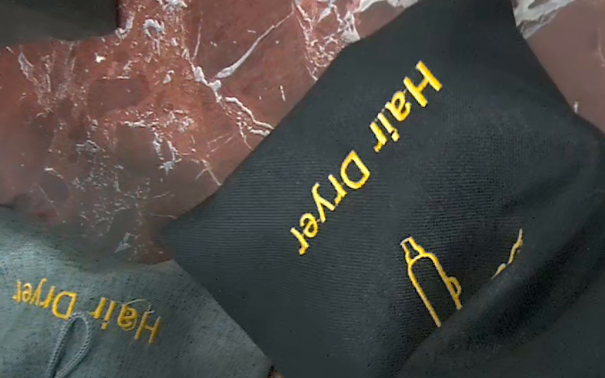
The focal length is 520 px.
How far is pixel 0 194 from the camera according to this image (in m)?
0.461

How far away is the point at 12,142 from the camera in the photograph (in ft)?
1.492

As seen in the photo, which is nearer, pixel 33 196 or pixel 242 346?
pixel 242 346

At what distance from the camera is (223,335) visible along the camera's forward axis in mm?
316

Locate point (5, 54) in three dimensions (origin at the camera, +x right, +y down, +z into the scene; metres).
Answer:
(-0.194, -0.082, 0.461)

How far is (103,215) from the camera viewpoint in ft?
1.311

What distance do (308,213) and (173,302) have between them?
11.4 centimetres

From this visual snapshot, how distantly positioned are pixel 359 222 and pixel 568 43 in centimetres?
12.3

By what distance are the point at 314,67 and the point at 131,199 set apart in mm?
153

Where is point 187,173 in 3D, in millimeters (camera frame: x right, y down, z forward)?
(-63, -6, 358)

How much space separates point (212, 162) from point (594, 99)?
222mm

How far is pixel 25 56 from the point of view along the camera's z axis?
44.8 cm

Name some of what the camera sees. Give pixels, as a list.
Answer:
- black drawstring bag (439,263)

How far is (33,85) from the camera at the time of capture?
1.450 feet

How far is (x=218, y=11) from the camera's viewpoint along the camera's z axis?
13.72 inches

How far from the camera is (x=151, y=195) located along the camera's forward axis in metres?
0.375
